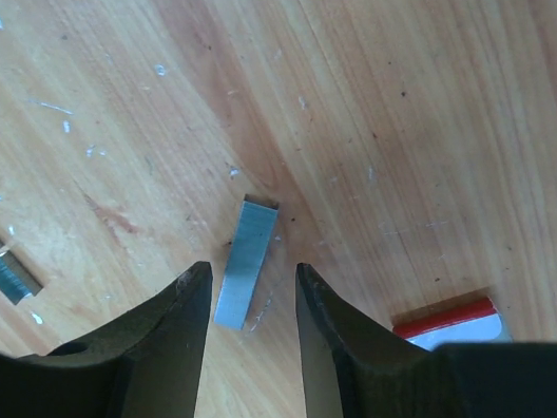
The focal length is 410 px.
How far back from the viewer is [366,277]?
156 millimetres

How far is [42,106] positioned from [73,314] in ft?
0.304

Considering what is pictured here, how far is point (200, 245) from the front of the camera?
0.512 feet

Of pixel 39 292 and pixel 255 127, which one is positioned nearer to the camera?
pixel 255 127

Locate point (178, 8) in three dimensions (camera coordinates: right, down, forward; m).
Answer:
(-0.029, -0.058, 0.119)

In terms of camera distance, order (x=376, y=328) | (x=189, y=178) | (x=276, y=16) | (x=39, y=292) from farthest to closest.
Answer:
(x=39, y=292)
(x=189, y=178)
(x=276, y=16)
(x=376, y=328)

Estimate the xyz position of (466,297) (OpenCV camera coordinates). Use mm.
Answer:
(72, 33, 156)

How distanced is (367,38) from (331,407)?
0.098m

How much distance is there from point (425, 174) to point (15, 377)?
12.4 cm

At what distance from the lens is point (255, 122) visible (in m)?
0.132

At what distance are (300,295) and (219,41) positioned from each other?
0.264ft

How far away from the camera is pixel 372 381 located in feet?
0.142

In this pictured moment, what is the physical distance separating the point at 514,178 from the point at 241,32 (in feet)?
0.320

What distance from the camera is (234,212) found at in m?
0.148

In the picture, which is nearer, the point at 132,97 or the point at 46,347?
the point at 132,97

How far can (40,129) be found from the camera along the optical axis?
0.140 m

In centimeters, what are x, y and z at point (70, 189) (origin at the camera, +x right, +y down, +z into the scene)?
(-7.7, -0.7, 15.0)

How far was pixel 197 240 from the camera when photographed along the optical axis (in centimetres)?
15.5

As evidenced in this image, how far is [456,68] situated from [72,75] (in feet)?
0.388

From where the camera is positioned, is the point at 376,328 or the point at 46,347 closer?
the point at 376,328

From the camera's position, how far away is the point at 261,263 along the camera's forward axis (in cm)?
15.3

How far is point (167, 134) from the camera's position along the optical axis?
0.137 meters

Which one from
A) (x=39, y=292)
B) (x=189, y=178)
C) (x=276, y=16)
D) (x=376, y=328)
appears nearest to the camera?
(x=376, y=328)
